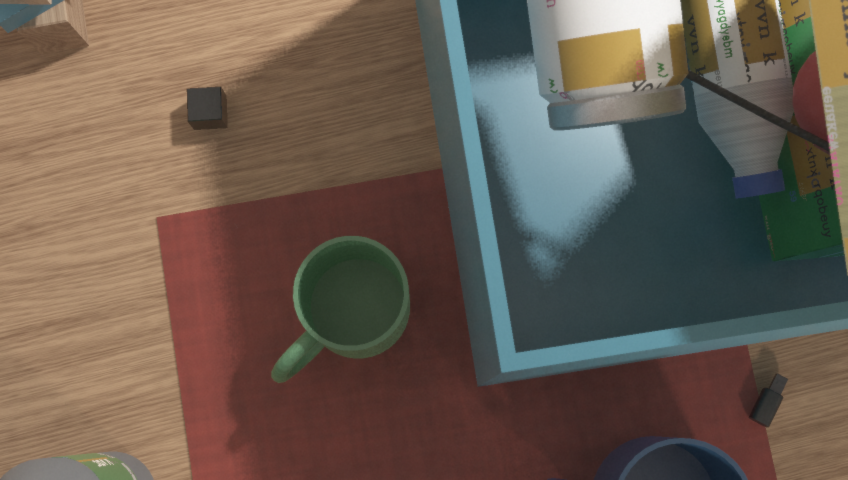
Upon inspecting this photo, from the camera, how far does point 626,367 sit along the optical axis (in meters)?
0.745

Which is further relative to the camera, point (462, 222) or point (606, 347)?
point (462, 222)

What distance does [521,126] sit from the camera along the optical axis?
0.769 meters

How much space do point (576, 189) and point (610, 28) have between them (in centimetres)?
21.9

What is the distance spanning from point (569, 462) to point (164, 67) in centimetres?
38.9

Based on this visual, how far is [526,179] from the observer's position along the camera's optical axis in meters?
0.763

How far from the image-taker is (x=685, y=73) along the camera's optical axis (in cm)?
57.7

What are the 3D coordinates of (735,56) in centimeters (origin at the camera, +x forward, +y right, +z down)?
(66.3, 18.6, -10.9)

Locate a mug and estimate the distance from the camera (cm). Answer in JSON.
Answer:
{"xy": [346, 303], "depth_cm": 74.8}

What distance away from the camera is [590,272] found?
75.3cm

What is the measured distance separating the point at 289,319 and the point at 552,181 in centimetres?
20.2

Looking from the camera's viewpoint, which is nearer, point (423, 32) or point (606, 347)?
point (606, 347)

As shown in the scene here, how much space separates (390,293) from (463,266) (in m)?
0.073

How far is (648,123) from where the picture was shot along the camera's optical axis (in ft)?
2.524

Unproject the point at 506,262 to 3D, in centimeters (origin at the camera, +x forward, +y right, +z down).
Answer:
(75.3, 5.6, 1.5)

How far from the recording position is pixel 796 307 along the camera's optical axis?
0.749 meters

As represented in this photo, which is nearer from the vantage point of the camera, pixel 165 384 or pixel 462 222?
pixel 462 222

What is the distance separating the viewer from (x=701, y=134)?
0.768 meters

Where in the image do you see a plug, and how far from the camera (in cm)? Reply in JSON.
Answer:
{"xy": [768, 402], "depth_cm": 73.1}
